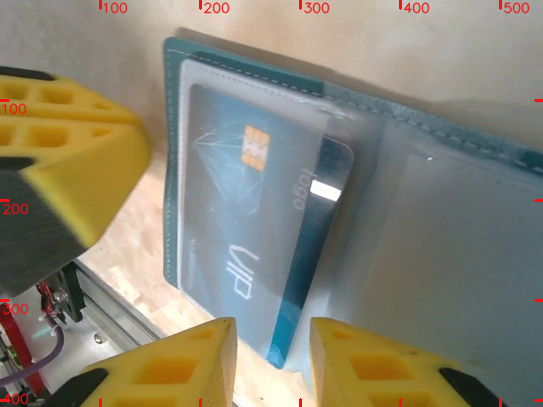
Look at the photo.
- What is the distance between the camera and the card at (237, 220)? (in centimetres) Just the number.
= 10.6
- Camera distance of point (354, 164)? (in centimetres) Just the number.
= 7.8
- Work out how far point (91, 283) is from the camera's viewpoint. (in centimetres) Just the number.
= 26.2
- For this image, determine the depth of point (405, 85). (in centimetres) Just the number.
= 7.1
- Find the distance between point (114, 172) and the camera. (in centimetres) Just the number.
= 10.6
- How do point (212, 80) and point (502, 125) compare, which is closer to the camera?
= point (502, 125)
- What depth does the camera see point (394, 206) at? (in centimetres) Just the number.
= 7.8
